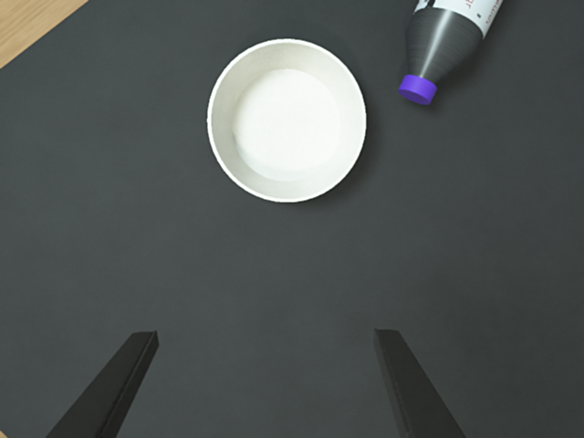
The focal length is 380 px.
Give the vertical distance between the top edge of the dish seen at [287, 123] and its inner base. Roughly 0.043 meters
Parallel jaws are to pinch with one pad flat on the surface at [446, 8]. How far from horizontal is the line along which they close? Roughly 62 degrees
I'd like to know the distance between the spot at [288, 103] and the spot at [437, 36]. Roughly 0.137 meters
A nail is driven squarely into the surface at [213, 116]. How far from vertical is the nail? Roughly 74 degrees
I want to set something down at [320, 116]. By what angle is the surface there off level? Roughly 0 degrees
